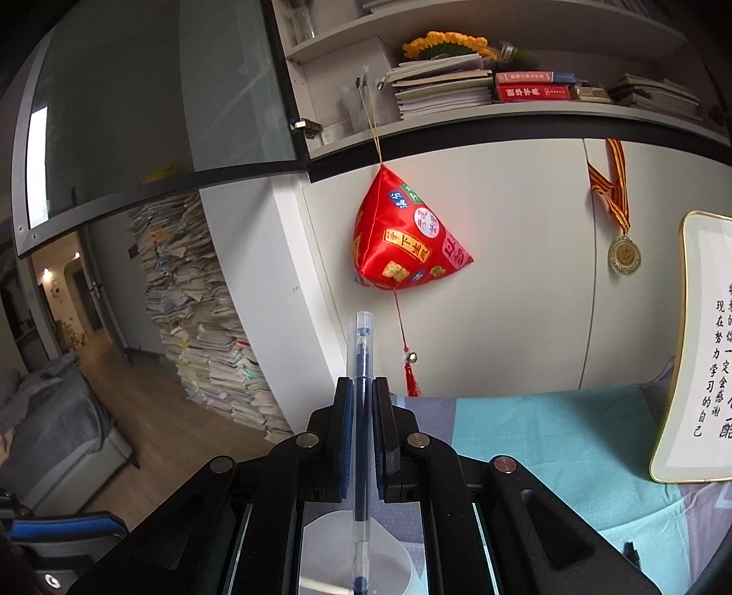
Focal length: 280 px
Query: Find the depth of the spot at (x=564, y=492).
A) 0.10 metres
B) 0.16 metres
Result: B) 0.16 metres
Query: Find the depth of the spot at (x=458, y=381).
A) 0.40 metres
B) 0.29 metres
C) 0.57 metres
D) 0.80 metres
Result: C) 0.57 metres
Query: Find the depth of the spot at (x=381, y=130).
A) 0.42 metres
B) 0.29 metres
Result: A) 0.42 metres
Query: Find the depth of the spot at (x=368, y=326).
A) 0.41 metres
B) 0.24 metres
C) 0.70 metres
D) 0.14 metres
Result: D) 0.14 metres
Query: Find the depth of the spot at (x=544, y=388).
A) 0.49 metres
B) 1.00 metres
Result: A) 0.49 metres
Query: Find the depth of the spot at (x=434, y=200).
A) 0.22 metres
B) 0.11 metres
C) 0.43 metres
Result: C) 0.43 metres
